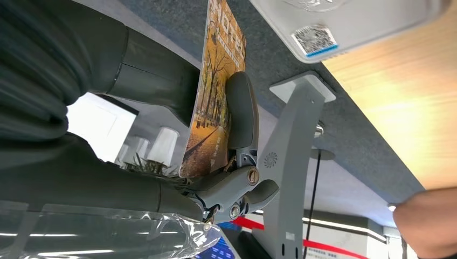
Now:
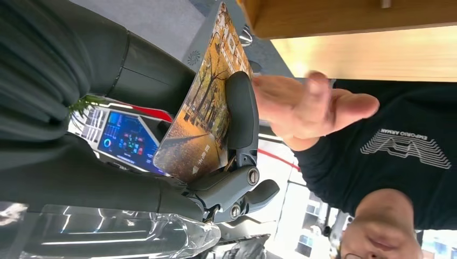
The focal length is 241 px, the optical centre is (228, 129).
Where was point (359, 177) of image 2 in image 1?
out of view
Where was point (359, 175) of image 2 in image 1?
out of view
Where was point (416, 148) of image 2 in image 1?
out of view
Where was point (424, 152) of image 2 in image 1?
out of view
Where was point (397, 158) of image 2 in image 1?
out of view
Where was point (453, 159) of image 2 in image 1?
out of view
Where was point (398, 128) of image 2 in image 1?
out of view
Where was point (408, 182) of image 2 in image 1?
out of view
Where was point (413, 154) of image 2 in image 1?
out of view
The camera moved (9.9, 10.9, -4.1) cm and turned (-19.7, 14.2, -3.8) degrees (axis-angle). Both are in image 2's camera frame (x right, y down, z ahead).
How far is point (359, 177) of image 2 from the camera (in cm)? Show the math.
Same point in image 1: out of view, so can't triangulate
Depth ≈ 66.0 cm
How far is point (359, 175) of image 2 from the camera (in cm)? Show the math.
Same point in image 1: out of view, so can't triangulate
Depth ≈ 66.1 cm
